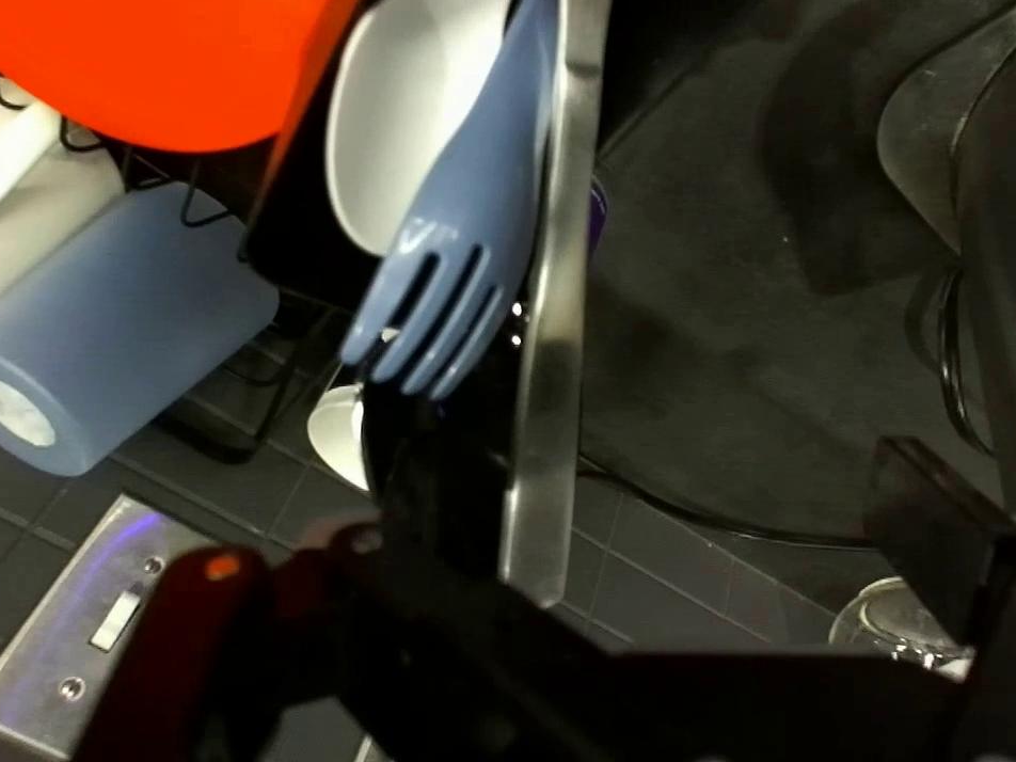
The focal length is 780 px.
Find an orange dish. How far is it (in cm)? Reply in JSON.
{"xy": [149, 59], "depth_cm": 27.0}
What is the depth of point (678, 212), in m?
0.352
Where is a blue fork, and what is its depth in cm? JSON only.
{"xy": [469, 229], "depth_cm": 14.4}
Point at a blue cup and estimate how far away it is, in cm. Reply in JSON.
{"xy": [106, 326], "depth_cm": 32.5}
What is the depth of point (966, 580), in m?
0.128
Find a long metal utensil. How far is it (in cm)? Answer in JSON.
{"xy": [555, 346], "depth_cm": 16.2}
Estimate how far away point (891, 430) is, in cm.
41.4
